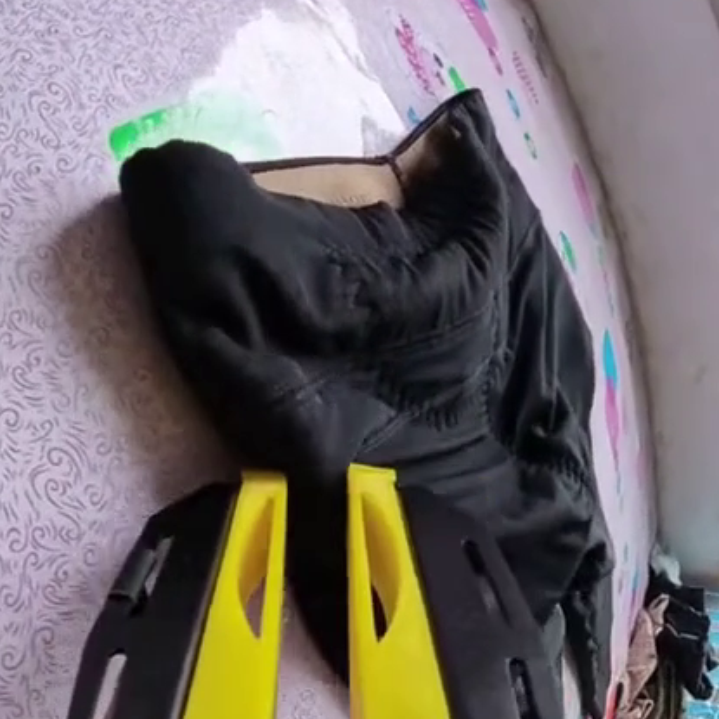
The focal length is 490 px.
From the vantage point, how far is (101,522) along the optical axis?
5.36 inches

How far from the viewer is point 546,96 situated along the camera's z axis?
0.87 m

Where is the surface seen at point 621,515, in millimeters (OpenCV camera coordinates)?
(567, 300, 929)

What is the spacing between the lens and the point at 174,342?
15.4 cm

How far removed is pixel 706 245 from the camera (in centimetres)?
110.9

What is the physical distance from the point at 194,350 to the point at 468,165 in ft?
0.81

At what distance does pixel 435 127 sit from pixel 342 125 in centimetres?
9.6

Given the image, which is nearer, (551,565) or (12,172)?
(12,172)

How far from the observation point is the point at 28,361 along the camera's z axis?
13.0cm

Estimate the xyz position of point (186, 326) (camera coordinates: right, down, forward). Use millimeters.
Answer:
(-55, -12, 152)

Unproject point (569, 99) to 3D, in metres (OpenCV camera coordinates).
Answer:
(0.506, -0.645, 1.074)

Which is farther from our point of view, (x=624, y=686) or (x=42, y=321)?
(x=624, y=686)

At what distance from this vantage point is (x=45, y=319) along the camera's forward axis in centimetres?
13.7

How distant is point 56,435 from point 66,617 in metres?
0.06

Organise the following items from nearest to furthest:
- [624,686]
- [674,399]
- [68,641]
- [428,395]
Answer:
[68,641] → [428,395] → [624,686] → [674,399]

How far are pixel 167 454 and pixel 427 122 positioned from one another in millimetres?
319

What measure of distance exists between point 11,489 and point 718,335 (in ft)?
5.15

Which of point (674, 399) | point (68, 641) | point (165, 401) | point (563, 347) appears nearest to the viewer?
point (68, 641)

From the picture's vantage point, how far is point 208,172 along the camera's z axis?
0.15 meters

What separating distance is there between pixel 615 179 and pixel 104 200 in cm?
131.1

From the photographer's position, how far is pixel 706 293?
46.17 inches

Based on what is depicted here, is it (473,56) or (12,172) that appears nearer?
(12,172)

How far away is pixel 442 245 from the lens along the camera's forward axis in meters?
0.27
